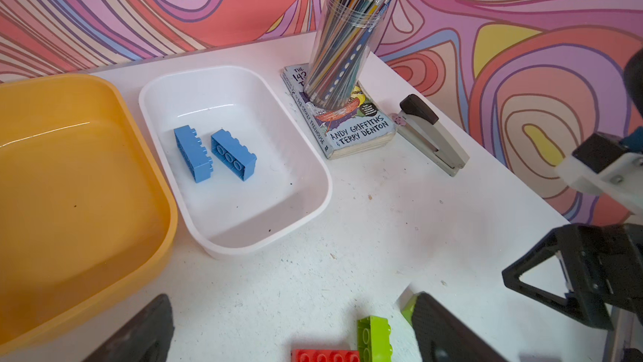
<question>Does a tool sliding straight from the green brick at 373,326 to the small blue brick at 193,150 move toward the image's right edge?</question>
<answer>No</answer>
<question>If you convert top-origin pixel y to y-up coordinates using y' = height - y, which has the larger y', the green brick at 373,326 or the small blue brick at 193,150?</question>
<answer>The small blue brick</answer>
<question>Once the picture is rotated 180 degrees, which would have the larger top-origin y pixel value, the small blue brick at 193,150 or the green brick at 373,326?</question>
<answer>The small blue brick</answer>
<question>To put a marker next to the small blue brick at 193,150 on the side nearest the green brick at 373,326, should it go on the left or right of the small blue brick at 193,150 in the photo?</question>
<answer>Right</answer>
